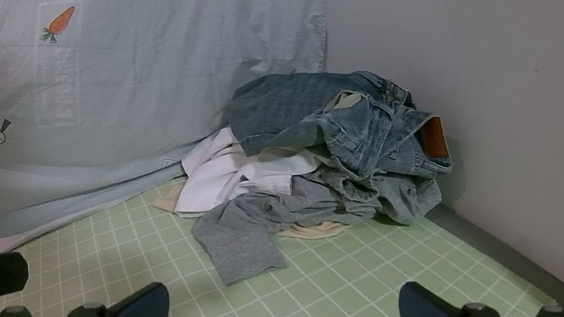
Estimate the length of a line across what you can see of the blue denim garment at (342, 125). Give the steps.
True span ≈ 30.7 cm
Opposite edges: (232, 129), (425, 123)
Span in pixels = sqrt((425 - 232)^2 + (129 - 123)^2) = 193 px
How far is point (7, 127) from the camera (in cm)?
47.0
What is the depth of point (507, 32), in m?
0.406
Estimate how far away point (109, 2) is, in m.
0.485
